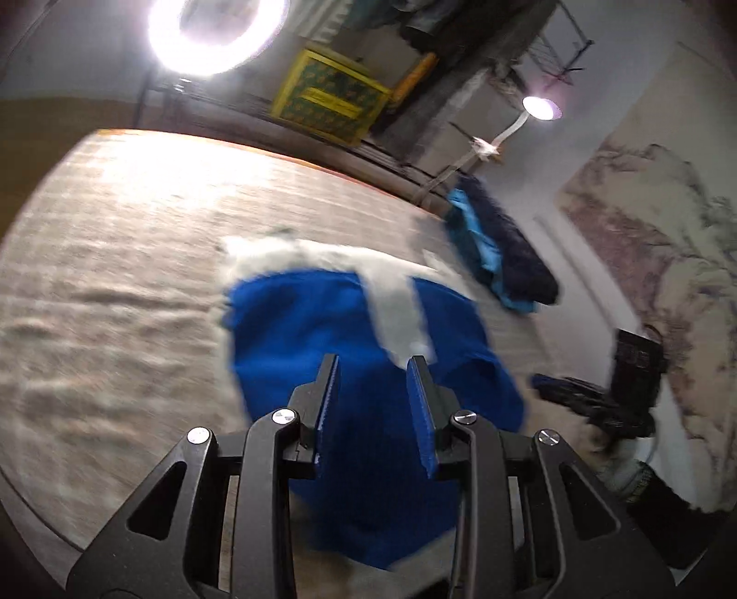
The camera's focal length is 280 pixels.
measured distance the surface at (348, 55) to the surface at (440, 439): 47 inches
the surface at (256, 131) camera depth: 41 inches
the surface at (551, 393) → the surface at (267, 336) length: 12 inches
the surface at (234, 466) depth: 3 inches
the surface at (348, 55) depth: 32 inches
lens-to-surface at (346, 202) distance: 19 inches
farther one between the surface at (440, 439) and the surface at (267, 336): The surface at (267, 336)
